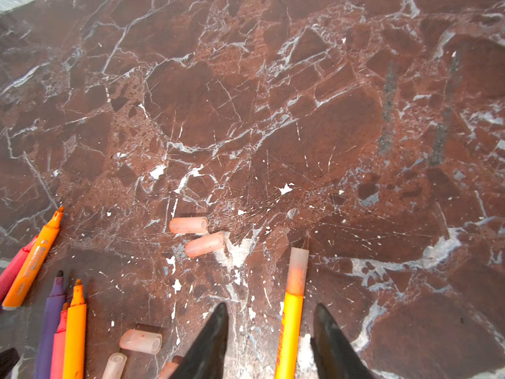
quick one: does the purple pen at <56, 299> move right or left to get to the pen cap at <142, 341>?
right
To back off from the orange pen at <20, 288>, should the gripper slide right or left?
right
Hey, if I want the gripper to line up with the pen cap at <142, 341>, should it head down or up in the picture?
down
